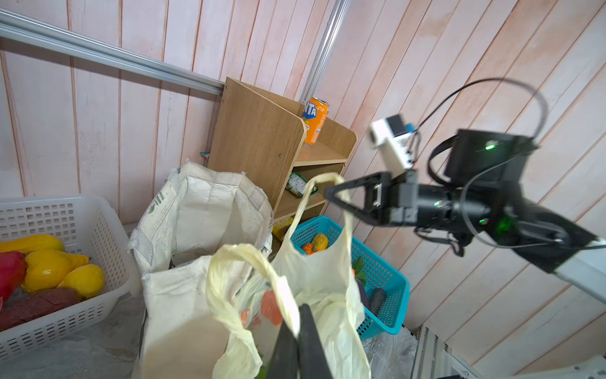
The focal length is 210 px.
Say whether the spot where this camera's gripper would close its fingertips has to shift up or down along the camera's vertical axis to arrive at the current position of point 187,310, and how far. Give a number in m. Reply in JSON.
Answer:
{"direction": "down", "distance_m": 0.094}

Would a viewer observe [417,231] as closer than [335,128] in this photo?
Yes

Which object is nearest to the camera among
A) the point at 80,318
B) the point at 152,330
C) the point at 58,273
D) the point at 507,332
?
the point at 152,330

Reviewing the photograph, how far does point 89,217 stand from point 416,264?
0.877 meters

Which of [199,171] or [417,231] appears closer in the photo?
[417,231]

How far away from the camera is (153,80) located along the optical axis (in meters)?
0.475

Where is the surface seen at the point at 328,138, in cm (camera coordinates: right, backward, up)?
(10.6, -71.3, 18.0)

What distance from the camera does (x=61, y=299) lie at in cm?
32.1

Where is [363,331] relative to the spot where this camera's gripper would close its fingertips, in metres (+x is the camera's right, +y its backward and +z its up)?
(0.169, -0.437, -0.266)

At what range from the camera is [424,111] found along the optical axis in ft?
2.062

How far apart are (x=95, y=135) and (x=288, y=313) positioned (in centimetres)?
57.9

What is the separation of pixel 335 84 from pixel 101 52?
64.7cm

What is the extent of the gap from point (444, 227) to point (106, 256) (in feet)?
1.920

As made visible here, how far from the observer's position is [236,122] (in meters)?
0.520

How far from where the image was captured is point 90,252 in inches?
17.73

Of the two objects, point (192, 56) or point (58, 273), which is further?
point (192, 56)

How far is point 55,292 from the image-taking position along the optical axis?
324 mm

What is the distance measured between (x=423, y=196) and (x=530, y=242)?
10.8cm

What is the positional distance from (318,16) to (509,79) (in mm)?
570

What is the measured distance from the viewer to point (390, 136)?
290 mm

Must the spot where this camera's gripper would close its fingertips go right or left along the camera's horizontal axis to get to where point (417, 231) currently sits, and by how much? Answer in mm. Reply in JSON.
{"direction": "right", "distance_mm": 162}

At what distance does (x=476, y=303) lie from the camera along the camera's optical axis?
1.983 ft

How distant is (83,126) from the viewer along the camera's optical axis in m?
0.425

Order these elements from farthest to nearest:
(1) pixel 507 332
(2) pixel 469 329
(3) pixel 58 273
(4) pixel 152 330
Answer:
(2) pixel 469 329 → (1) pixel 507 332 → (3) pixel 58 273 → (4) pixel 152 330

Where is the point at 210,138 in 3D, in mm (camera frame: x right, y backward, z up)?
(-264, -645, 163)

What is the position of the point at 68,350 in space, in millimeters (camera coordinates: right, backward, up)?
(-356, -330, -226)

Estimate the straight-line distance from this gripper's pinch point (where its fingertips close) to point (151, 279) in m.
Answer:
0.192
